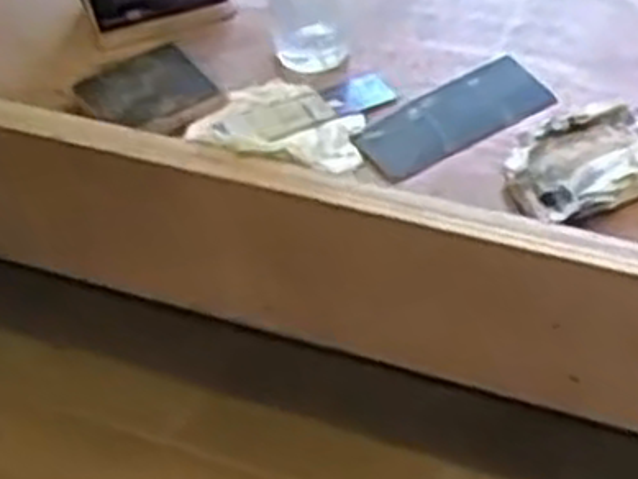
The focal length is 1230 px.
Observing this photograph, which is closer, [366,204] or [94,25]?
[366,204]

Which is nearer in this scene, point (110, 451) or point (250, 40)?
point (250, 40)

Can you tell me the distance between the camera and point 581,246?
3.159ft

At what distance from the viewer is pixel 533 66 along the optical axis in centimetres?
117.5

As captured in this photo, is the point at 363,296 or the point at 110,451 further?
the point at 110,451

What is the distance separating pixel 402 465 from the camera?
1.314 m

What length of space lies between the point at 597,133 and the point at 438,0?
10.27 inches

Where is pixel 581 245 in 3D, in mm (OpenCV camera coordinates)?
(208, 5, 964)

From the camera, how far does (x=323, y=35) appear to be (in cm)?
121.7

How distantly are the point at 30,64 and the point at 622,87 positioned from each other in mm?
599

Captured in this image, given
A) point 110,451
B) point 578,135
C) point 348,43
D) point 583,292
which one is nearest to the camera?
point 583,292

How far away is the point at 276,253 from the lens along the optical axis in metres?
1.118

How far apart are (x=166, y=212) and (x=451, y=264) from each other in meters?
0.273

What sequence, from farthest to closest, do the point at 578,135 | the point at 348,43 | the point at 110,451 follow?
the point at 110,451, the point at 348,43, the point at 578,135

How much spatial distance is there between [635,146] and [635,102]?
7.2 cm

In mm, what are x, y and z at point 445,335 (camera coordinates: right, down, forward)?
(112, 85, 1091)

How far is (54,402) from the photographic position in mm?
1436

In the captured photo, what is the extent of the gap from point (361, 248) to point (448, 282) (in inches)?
3.27

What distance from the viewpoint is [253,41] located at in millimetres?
1237

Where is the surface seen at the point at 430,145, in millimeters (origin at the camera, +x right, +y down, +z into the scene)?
(103, -87, 1135)

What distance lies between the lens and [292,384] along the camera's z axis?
138.0 centimetres

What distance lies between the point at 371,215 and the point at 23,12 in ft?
1.537

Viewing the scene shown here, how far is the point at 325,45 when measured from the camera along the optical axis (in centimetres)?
121.5
